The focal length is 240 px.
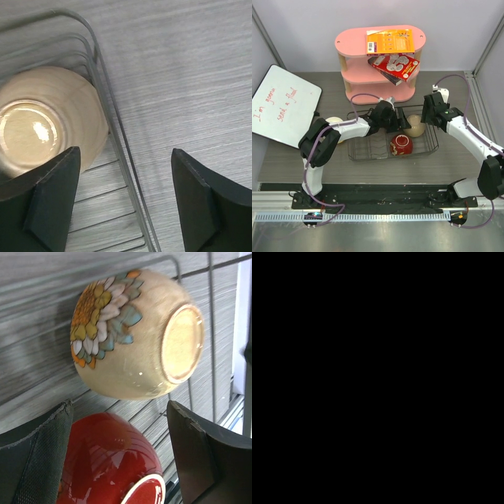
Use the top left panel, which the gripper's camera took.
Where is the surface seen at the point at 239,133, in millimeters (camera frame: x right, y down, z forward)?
(130, 9, 274)

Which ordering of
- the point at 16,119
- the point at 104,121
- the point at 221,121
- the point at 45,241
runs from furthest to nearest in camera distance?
the point at 221,121 > the point at 104,121 > the point at 16,119 > the point at 45,241

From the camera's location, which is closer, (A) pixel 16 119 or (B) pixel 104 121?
(A) pixel 16 119

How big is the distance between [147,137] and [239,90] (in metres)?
0.116

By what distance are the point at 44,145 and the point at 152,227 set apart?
0.571 ft

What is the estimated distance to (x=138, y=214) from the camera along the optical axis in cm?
28.4

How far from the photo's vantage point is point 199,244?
0.090 m

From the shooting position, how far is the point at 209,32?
259 mm

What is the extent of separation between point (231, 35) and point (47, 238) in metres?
0.264

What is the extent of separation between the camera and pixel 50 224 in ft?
0.308

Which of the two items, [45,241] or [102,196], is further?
[102,196]

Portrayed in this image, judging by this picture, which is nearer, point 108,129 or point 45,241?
point 45,241

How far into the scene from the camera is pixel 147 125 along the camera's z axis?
0.271m

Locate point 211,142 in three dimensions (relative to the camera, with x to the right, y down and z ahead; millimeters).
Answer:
(98, 18, 275)

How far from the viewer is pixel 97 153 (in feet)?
0.748

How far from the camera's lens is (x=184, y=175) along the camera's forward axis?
0.377ft

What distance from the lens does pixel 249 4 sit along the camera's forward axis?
0.839 ft

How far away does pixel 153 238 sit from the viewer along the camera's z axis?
28.9 centimetres

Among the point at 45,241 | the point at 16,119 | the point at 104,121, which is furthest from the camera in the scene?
the point at 104,121

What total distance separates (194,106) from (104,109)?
0.100 meters

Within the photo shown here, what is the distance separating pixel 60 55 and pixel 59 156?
16.8cm

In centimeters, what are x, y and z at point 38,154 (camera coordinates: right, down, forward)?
(-6.7, 2.2, 18.6)

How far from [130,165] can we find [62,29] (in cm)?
16.6
